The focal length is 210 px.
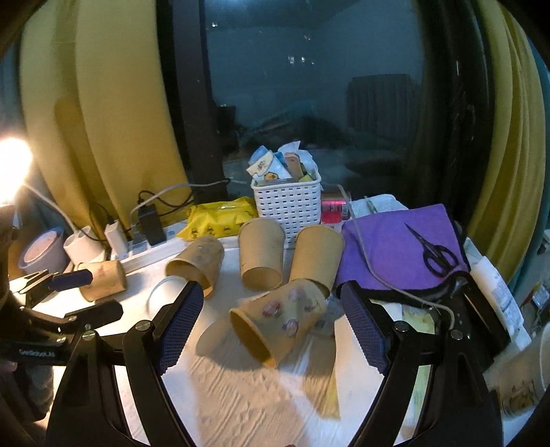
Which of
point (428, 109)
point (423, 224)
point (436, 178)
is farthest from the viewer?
point (436, 178)

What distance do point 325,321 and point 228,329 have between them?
11.3 centimetres

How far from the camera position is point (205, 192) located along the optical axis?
411 mm

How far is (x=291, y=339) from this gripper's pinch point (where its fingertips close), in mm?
78

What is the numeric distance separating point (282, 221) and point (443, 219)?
276 mm

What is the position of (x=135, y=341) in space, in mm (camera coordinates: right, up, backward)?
(-52, -44, -59)

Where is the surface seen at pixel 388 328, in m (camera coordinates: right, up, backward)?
(0.047, -0.042, -0.068)

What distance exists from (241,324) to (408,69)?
2.761 feet

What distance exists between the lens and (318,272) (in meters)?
0.230

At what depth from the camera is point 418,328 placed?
0.483 feet

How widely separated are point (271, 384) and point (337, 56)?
2.061ft

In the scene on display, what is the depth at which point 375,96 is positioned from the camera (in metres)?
0.471

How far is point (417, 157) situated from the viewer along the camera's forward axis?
2.192 feet

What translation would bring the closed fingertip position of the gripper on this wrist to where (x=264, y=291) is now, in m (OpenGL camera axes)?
(-0.012, -0.054, -0.150)

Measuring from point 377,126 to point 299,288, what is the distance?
55.7 centimetres

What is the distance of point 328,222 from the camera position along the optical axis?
314mm

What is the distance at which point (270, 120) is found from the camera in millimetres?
409

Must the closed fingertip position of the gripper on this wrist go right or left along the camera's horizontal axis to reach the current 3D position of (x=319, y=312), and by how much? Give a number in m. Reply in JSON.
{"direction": "right", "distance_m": 0.048}

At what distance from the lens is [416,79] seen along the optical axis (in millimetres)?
488

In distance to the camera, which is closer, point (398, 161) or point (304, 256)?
point (304, 256)

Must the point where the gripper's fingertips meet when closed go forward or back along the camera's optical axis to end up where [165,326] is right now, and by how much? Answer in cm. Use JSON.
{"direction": "back", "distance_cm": 5.7}

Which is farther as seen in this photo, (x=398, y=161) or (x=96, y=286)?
(x=398, y=161)

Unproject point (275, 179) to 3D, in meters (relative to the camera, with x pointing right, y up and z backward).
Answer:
(0.004, 0.067, -0.308)

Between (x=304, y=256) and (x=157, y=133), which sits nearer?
(x=304, y=256)

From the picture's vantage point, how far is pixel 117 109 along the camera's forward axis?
241 mm

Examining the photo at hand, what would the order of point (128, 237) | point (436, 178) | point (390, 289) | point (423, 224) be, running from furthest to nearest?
1. point (436, 178)
2. point (128, 237)
3. point (423, 224)
4. point (390, 289)

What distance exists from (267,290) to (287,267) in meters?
0.046
